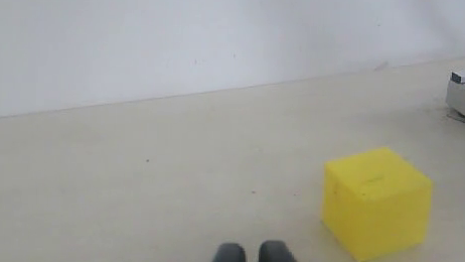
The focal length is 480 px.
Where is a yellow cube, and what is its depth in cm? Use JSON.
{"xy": [377, 197], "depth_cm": 36.2}
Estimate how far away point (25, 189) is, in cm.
47.9
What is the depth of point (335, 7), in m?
0.656
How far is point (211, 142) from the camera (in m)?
0.547
